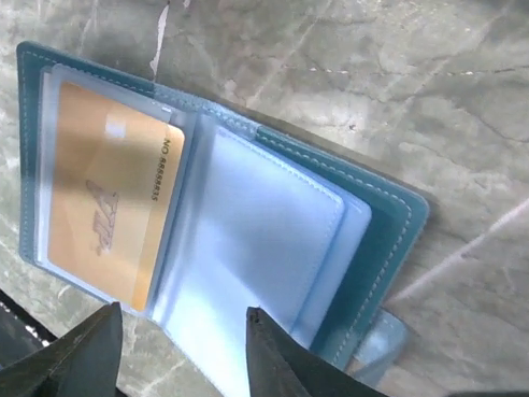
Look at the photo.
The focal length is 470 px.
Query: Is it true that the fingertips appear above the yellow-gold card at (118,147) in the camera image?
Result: No
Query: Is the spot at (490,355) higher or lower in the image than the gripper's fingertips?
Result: Lower
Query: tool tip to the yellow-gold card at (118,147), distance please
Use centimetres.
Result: About 6.7 cm
